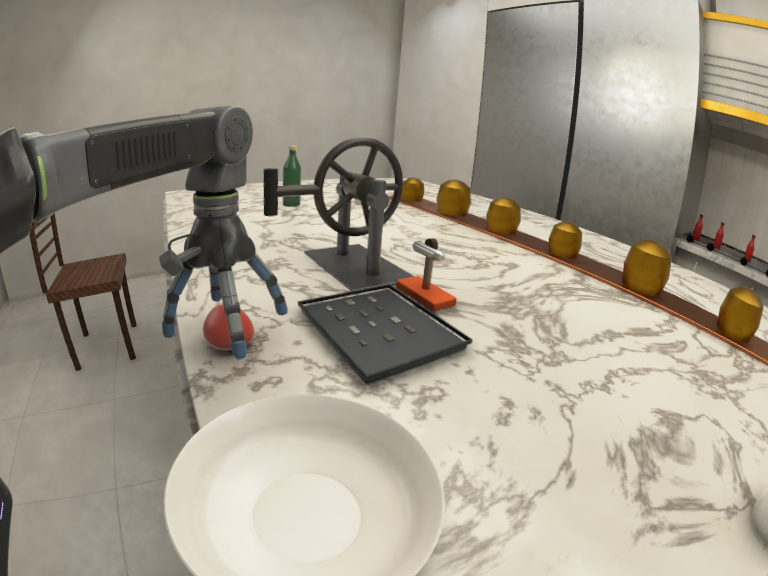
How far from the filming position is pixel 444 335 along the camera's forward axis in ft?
1.829

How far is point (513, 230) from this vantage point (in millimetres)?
1196

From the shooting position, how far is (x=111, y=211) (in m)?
2.513

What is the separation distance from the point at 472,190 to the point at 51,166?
2.937 m

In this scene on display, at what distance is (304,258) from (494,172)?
7.257 feet

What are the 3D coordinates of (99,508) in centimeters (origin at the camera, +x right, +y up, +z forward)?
(-110.1, -85.3, 93.2)

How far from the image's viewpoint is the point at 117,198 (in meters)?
2.506

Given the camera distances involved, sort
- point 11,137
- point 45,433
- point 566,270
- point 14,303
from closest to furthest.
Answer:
point 11,137 < point 566,270 < point 45,433 < point 14,303

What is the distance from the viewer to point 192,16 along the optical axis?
7.263 feet

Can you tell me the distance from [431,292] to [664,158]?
1857 millimetres

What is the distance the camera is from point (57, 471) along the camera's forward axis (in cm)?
99.8

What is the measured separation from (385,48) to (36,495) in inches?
174.34

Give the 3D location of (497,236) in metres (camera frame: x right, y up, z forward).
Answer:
(0.377, 0.171, 1.171)

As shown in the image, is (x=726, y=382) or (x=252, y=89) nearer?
(x=726, y=382)

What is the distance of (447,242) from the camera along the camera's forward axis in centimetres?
107.7

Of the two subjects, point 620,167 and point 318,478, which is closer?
point 318,478

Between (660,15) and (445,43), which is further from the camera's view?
(445,43)

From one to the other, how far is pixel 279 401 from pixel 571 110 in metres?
2.448

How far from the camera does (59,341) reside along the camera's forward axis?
71.37 inches

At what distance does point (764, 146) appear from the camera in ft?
4.705

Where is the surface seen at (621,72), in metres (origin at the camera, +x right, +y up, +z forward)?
(1.419, 1.287, 1.603)

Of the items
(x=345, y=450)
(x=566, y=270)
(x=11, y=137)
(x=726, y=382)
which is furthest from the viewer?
(x=566, y=270)

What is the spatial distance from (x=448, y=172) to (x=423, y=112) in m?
0.678
